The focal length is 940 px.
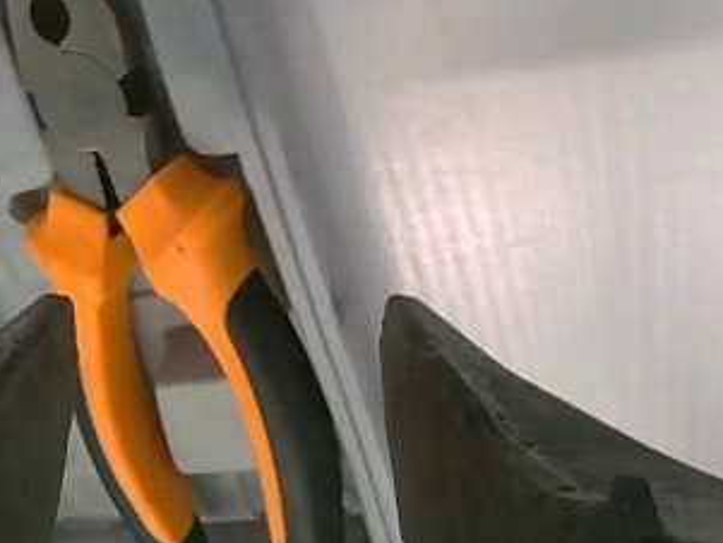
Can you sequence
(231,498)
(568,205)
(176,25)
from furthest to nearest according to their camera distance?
(231,498) > (568,205) > (176,25)

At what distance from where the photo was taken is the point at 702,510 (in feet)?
0.243

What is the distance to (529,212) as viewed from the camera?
193 mm

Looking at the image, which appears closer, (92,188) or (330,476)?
(92,188)

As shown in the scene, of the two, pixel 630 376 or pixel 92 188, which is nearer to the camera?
pixel 92 188

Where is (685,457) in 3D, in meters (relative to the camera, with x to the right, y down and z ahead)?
(0.070, 0.040, 0.219)

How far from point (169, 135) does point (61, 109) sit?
0.022 m

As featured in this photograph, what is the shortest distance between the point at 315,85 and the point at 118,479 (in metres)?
0.100

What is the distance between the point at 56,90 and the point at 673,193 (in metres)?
0.120

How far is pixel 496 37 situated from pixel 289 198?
48mm

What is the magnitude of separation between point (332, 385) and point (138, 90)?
0.073 m

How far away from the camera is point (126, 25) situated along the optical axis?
0.553 ft

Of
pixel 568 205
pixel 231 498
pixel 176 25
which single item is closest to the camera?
pixel 176 25

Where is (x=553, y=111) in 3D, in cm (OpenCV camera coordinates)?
(3.6, -3.0, 18.1)

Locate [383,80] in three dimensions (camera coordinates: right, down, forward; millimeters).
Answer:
(4, -37, 182)

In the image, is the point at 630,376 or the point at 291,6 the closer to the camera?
the point at 291,6

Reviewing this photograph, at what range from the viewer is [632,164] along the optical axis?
185mm

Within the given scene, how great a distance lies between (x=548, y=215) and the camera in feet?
0.632

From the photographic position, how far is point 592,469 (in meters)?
0.086

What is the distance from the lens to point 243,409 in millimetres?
193

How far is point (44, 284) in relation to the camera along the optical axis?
207mm

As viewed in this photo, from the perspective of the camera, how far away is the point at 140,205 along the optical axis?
0.176 metres
